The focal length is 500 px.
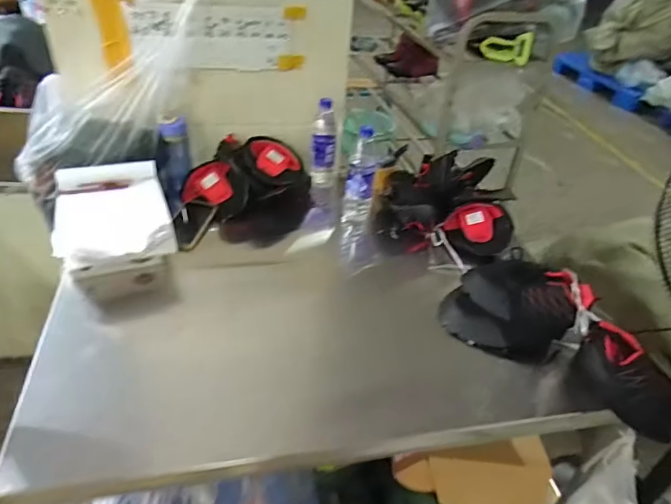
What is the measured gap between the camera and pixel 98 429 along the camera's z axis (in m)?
1.414

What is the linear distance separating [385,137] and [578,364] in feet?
5.002

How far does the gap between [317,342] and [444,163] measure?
662 millimetres

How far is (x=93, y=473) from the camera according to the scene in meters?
1.421

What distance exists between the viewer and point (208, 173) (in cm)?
121.7

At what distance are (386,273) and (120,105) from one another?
2.521ft

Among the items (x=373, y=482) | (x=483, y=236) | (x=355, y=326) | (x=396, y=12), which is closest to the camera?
(x=373, y=482)

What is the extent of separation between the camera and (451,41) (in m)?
1.362

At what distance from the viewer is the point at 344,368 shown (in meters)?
1.516

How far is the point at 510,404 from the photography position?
3.031ft

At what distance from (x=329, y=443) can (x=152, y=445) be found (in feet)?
1.726

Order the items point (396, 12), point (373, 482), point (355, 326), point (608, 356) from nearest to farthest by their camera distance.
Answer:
point (608, 356) < point (373, 482) < point (355, 326) < point (396, 12)

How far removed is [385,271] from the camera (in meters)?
1.381

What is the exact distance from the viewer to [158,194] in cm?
107.5

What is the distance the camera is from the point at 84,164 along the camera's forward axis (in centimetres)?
109.0

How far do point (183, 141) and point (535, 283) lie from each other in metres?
0.849

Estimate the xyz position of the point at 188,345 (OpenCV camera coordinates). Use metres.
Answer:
(-0.442, 0.281, 1.511)

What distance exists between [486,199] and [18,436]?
4.355ft

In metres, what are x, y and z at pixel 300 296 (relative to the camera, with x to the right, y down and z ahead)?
(-0.103, 0.130, 1.487)

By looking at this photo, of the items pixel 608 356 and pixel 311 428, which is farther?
pixel 311 428

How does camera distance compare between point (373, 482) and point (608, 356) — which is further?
point (373, 482)

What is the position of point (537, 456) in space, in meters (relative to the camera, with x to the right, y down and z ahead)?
(0.393, 0.397, 0.980)
